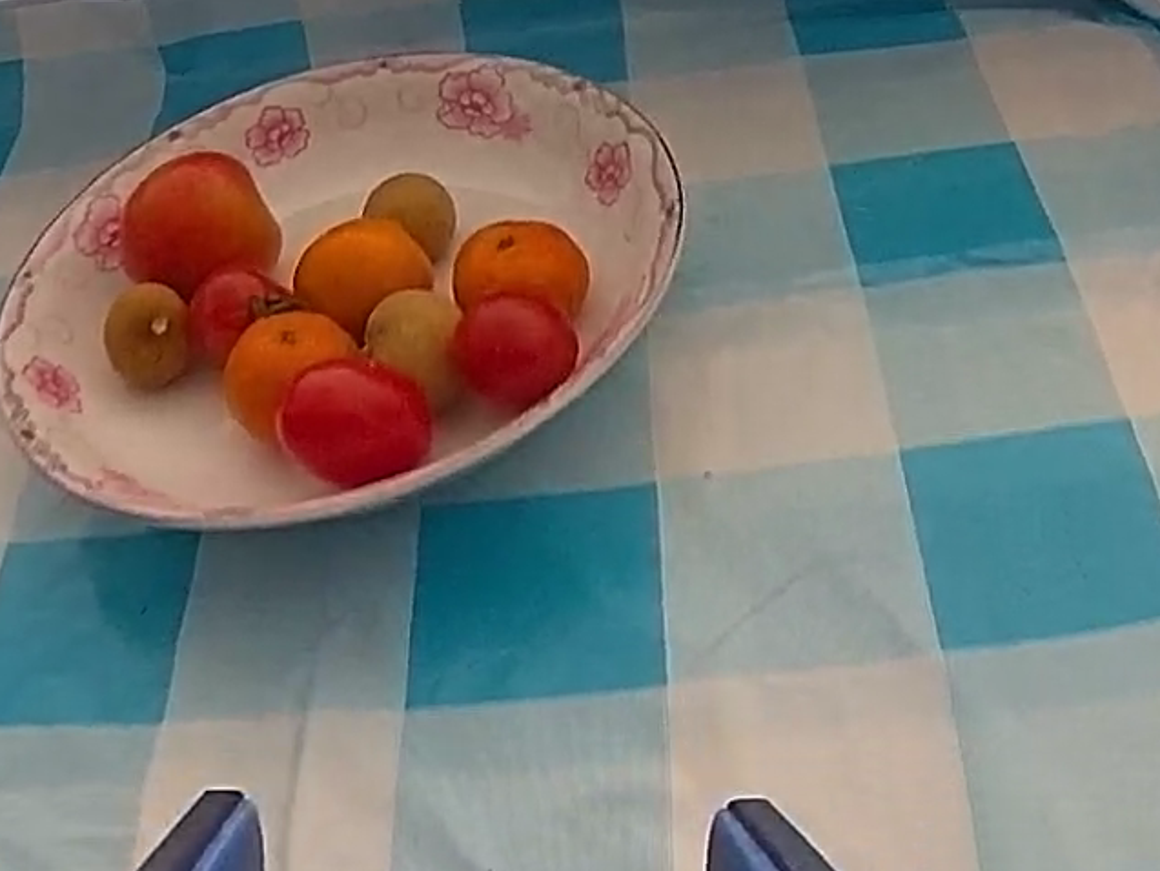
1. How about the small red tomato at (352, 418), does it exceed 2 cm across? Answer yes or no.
Yes
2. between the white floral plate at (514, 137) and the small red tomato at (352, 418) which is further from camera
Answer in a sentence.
I'd go with the white floral plate.
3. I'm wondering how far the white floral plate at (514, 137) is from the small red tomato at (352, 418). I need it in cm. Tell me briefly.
Just about 13.2 cm.
